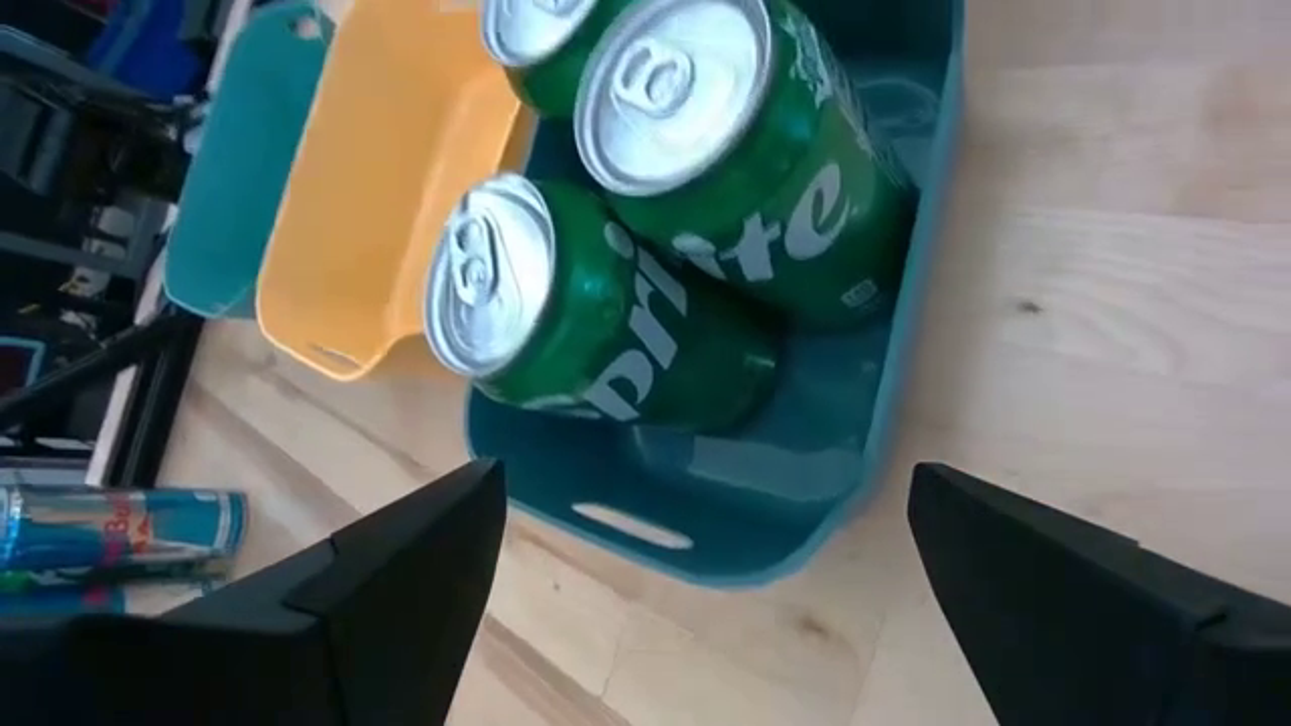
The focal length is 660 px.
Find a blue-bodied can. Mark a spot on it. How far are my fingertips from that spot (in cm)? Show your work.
Where the fingertips would meet: at (712, 477), depth ≈ 10.9 cm
Blue-bodied can: at (105, 531), depth ≈ 42.3 cm
Ahead = object depth - fingertip depth = 42.3 - 10.9 = 31.4 cm
Right of the fingertips ≈ -36.7 cm
Down from the fingertips ≈ 9.0 cm
Distance = sqrt(ahead^2 + right^2 + down^2) = sqrt(31.4^2 + (-36.7)^2 + 9.0^2) = 49.1 cm
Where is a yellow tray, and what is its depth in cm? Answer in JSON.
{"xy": [418, 128], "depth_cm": 39.9}
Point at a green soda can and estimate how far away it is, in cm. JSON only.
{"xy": [594, 333], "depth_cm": 17.1}
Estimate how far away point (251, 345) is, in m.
0.533
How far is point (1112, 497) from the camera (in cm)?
18.9
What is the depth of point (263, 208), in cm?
49.6
